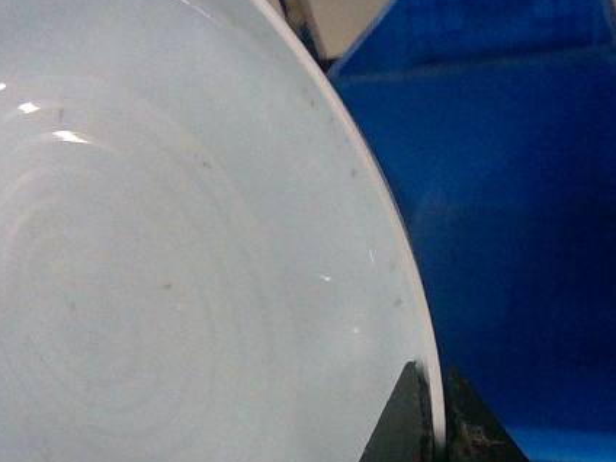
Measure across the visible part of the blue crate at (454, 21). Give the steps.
Physical size ~ 33.0 cm
Edge pixels: (364, 32), (612, 2)
Apparent size = sqrt((612 - 364)**2 + (32 - 2)**2) = 250 px
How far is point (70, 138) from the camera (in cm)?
12.1
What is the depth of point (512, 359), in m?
0.518
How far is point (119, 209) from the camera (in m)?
0.119
